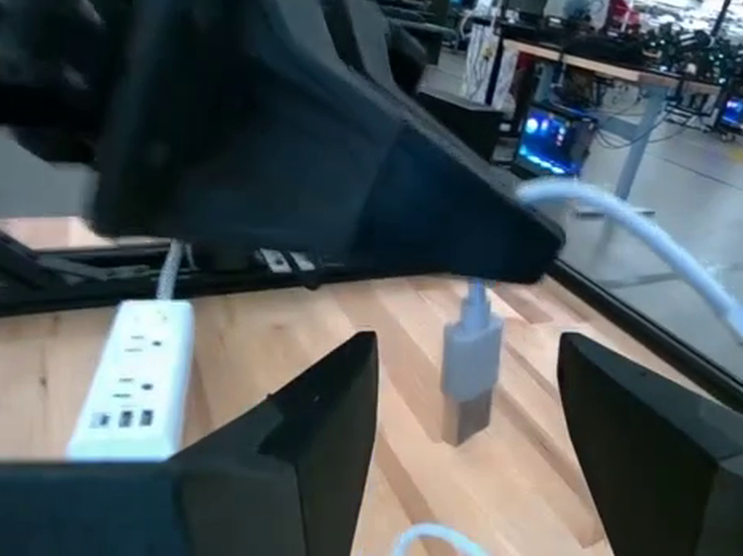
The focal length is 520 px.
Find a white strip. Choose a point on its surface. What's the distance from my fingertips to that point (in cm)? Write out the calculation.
Where the fingertips would meet: at (473, 352), depth ≈ 10.9 cm
White strip: at (131, 378), depth ≈ 30.3 cm
Ahead = object depth - fingertip depth = 30.3 - 10.9 = 19.4 cm
Right of the fingertips ≈ -18.2 cm
Down from the fingertips ≈ 4.9 cm
Distance = √(ahead² + right² + down²) = √(19.4² + (-18.2)² + 4.9²) = 27.0 cm
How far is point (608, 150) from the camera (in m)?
3.52
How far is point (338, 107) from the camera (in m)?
0.10
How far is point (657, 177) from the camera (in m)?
3.99
